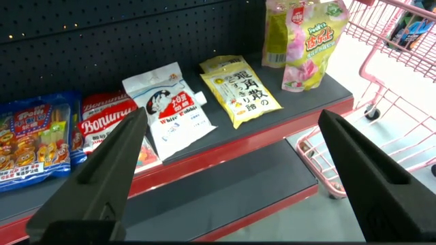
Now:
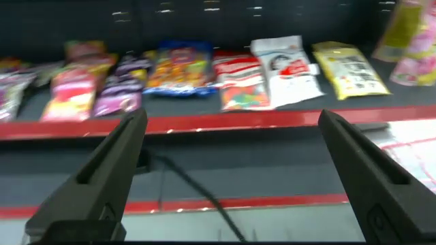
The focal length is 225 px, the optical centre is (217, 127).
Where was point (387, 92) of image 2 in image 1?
[278, 106]
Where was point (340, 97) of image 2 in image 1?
[235, 125]
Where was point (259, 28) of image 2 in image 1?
[130, 60]
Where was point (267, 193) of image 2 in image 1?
[200, 232]
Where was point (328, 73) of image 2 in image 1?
[218, 98]
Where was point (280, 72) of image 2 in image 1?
[161, 114]
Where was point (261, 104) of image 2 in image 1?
[144, 162]
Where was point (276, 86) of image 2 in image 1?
[159, 133]
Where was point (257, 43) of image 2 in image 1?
[130, 82]
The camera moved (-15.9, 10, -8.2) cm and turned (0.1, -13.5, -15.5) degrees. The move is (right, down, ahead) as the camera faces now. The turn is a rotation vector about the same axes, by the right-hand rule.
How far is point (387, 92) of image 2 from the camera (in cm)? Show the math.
Same point in image 1: (278, 106)
Lens distortion: small
Without the rotation = (278, 106) rotated by (-0.1, 13.5, 15.5) degrees = (343, 131)
Disparity in x = 343 - 387 = -44 px
Pixels from centre = 343 - 217 = 126 px
Depth = (focal length · move right - pixels from centre · move ahead) / disparity = (225 · (-15.9) - 126 · (-8.2)) / (-44) = (-3577.5 - (-1033.2)) / (-44) = -2544.3 / (-44) = 57.8 cm
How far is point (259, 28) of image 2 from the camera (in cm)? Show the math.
Same point in image 1: (130, 60)
Lens distortion: small
Without the rotation = (130, 60) rotated by (-0.1, 13.5, 15.5) degrees = (206, 51)
Disparity in x = 206 - 259 = -53 px
Pixels from centre = 206 - 217 = -11 px
Depth = (focal length · move right - pixels from centre · move ahead) / disparity = (225 · (-15.9) - (-11) · (-8.2)) / (-53) = (-3577.5 - 90.2) / (-53) = -3667.7 / (-53) = 69.2 cm
